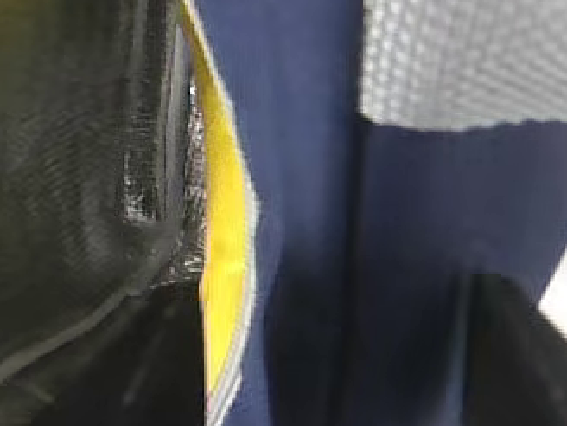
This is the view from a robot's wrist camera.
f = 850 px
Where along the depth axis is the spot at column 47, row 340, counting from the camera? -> About 32.1 centimeters.
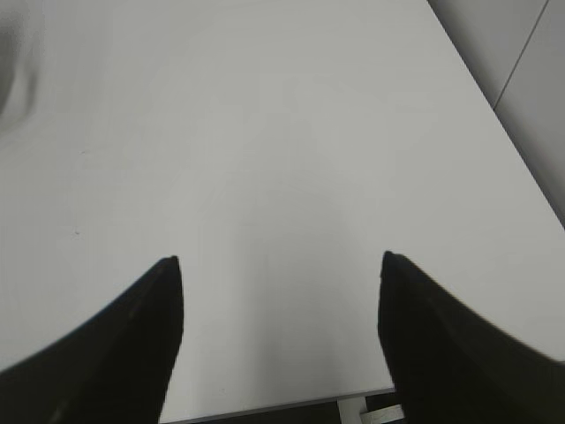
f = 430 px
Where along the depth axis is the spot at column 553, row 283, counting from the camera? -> About 35.0 centimeters.
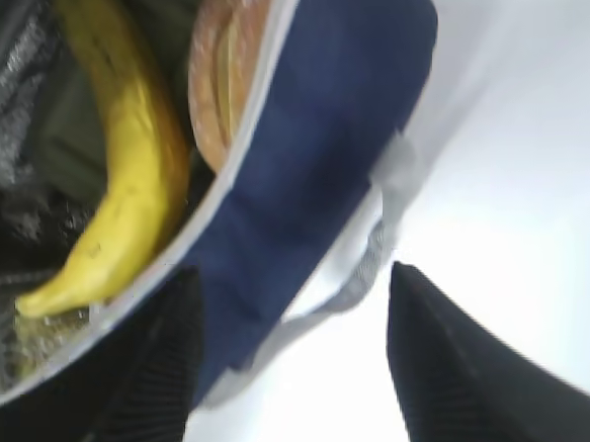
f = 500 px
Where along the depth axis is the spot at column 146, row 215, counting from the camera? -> About 23.1 centimeters.
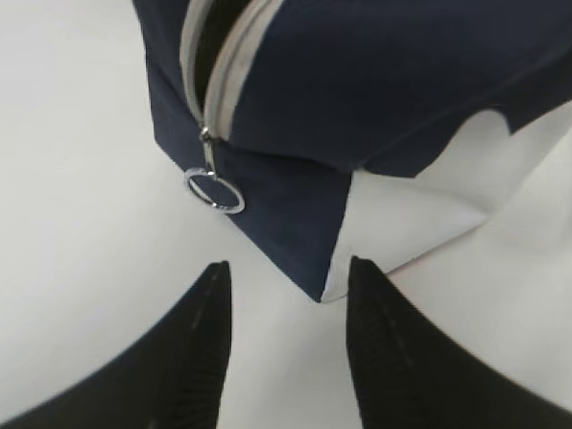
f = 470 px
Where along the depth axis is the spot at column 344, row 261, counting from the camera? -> About 21.4 centimeters.
